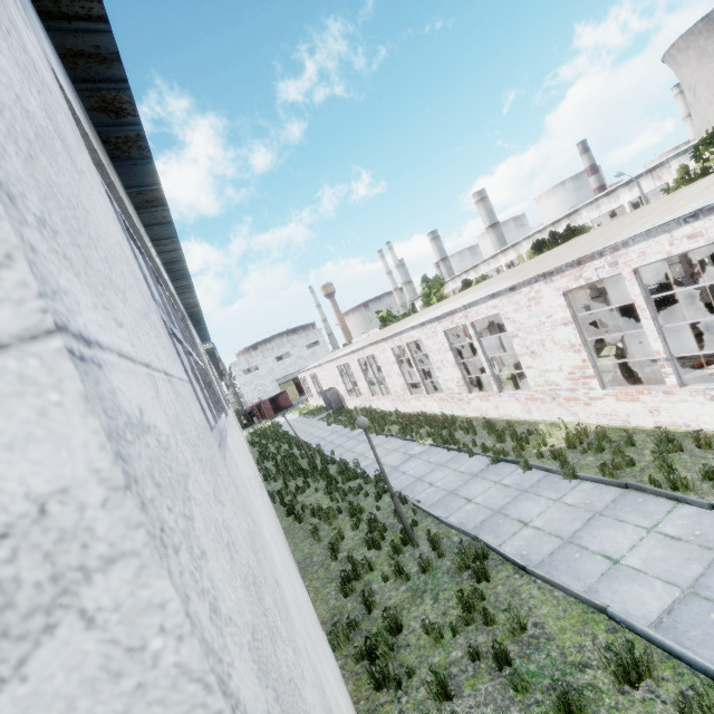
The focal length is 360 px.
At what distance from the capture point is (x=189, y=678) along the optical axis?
40cm

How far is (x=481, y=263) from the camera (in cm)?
5812

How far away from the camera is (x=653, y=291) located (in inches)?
838

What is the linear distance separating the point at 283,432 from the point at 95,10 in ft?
113

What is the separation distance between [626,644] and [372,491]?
30.5 ft

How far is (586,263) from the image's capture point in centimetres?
959

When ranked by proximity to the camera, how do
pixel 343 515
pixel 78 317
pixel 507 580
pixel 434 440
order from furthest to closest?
pixel 434 440, pixel 343 515, pixel 507 580, pixel 78 317

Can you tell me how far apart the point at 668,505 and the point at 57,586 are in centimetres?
942

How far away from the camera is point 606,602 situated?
215 inches

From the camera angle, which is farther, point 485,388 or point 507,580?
point 485,388

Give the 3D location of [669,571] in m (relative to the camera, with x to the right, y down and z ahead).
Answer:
(4.90, 3.36, 5.59)

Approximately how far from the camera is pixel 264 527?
2.67 m

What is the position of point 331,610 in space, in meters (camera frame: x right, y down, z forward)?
(-0.56, 5.63, 7.92)

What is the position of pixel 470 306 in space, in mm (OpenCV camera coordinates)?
(4498, -2016, 14180)

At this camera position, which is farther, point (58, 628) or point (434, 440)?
point (434, 440)

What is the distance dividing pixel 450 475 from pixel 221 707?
12442 millimetres

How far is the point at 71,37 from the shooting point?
2529 mm

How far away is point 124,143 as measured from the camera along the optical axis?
3596mm

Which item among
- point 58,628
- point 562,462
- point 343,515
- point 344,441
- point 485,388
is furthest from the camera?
point 344,441

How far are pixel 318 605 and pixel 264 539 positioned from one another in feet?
25.4

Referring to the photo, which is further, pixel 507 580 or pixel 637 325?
pixel 637 325

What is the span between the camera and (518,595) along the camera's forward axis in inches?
249

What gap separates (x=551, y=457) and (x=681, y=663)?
20.3 ft
